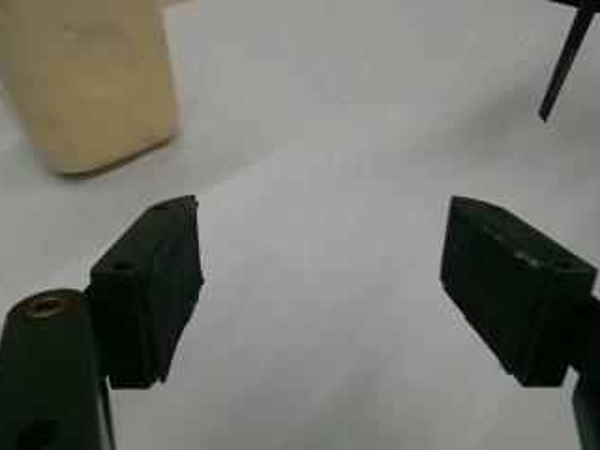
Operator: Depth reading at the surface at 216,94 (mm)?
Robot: Roughly 298 mm.
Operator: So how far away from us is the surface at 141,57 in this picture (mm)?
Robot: About 206 mm from the camera.
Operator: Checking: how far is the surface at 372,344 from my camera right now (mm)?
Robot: It's about 166 mm away.
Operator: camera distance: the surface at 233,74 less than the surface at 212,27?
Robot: Yes
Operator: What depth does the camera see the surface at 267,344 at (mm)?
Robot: Its depth is about 164 mm.
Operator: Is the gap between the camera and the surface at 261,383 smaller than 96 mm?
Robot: No
